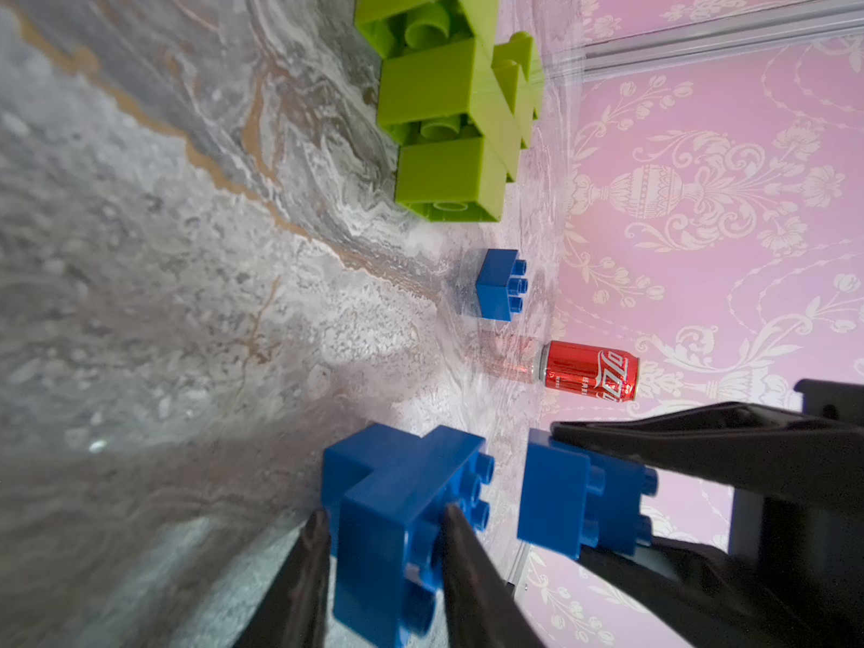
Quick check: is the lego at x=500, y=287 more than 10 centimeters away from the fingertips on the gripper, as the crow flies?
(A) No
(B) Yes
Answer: (B) Yes
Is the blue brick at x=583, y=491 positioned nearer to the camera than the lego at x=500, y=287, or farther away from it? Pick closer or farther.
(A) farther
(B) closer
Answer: (B) closer
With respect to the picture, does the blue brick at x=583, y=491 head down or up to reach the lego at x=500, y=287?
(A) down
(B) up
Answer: (B) up
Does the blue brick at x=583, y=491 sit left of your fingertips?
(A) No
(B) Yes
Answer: (A) No
